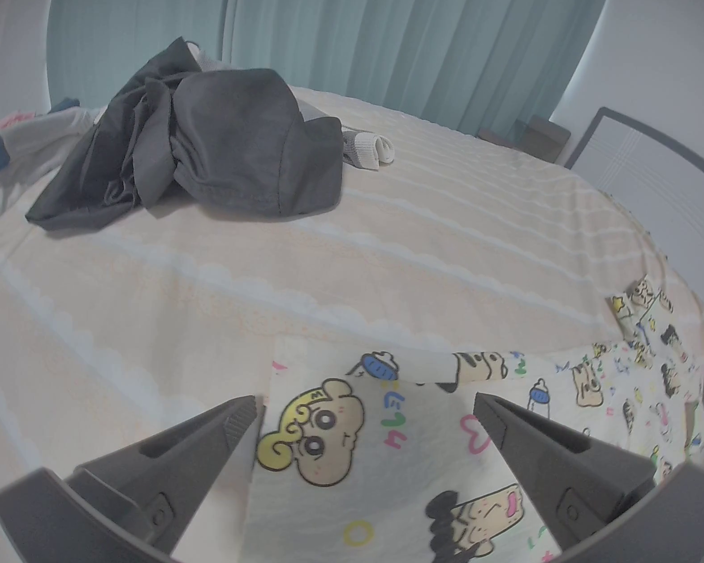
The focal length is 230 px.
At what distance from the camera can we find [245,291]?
13.3cm

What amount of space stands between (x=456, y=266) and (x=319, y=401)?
0.515ft

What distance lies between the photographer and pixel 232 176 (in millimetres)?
151

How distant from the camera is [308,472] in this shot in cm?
7.8

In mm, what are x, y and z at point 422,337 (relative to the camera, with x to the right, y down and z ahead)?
(43, 34, 134)

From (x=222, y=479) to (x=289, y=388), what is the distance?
0.051 metres

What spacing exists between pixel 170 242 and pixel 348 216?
146 mm

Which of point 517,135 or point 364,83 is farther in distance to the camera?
point 517,135

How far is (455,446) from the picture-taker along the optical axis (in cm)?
9.3

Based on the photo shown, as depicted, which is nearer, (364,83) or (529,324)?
(529,324)

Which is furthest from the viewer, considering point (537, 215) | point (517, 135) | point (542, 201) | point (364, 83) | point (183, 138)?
point (517, 135)

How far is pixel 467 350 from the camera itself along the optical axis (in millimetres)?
133

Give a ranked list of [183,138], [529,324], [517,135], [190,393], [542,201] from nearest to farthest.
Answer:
1. [190,393]
2. [183,138]
3. [529,324]
4. [542,201]
5. [517,135]

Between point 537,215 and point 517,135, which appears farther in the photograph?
point 517,135

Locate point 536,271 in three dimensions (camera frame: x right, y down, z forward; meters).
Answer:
(0.208, -0.012, 0.219)

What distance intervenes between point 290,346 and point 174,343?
62 millimetres

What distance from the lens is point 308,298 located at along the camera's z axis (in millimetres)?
139

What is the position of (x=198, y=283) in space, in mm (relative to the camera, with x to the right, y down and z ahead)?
(-94, 1, 129)

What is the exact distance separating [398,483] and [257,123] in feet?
0.828

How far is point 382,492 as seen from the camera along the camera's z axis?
77 millimetres

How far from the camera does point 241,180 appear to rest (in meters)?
0.156

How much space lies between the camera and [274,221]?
18.0cm

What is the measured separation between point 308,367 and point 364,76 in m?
1.281
